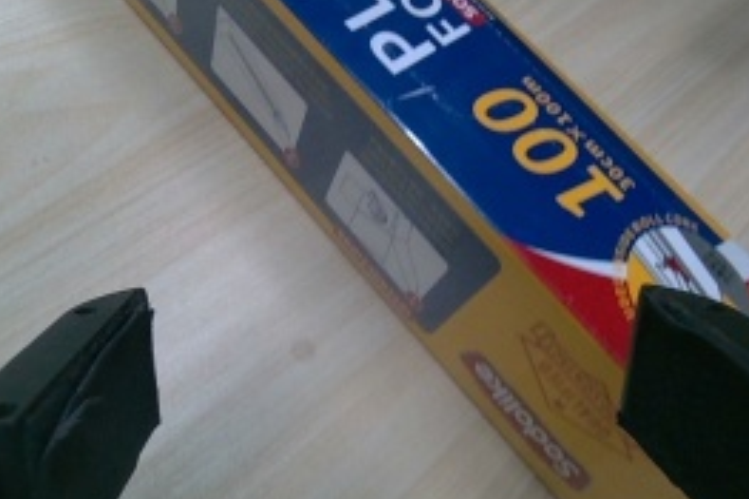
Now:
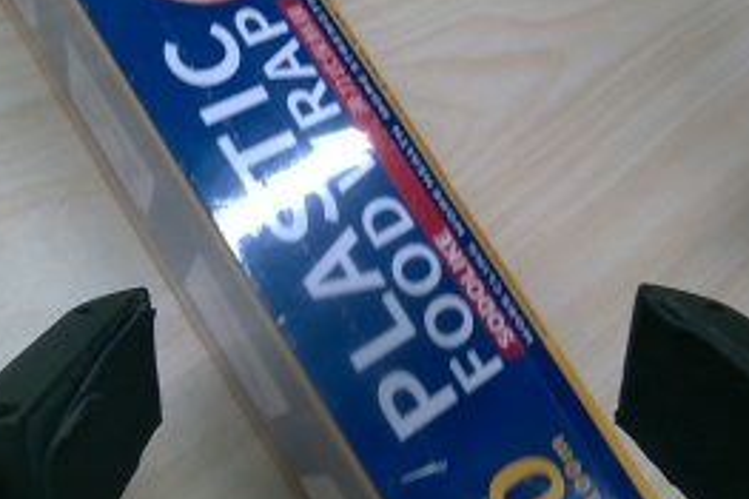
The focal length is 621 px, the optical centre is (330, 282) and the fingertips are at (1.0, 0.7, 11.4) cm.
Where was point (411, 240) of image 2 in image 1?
out of view
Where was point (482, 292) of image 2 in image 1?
out of view
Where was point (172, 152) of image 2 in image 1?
out of view
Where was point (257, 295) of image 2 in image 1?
out of view
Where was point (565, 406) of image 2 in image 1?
[529, 59]
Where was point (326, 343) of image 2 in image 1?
[323, 14]
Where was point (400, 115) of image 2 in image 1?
out of view
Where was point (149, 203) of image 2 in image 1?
out of view
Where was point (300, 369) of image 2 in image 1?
[301, 27]
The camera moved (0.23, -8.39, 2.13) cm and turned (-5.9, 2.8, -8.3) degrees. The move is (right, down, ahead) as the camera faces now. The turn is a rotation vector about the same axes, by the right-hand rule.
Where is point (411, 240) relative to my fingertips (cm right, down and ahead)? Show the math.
In image 1: out of view, so can't triangulate
Depth ≈ 11.8 cm
Right of the camera = (x - centre x) × depth / focal length = (411 - 330) × 11.8 / 621 = 1.5 cm
Down from the camera = (y - centre y) × depth / focal length = (240 - 282) × 11.8 / 621 = -0.8 cm
From the fingertips = (right, down, depth) - fingertips = (1.5, -0.8, 11.8) - (1.0, 0.7, 11.4) = (0.5, -1.5, 0.4) cm
If I closed now, would that point be between the fingertips? maybe
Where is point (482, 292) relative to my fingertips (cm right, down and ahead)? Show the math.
In image 1: out of view, so can't triangulate
Depth ≈ 12.0 cm
Right of the camera = (x - centre x) × depth / focal length = (482 - 330) × 12.0 / 621 = 2.9 cm
Down from the camera = (y - centre y) × depth / focal length = (292 - 282) × 12.0 / 621 = 0.2 cm
From the fingertips = (right, down, depth) - fingertips = (2.9, 0.2, 12.0) - (1.0, 0.7, 11.4) = (1.9, -0.5, 0.6) cm
If I closed now, would that point be between the fingertips? maybe
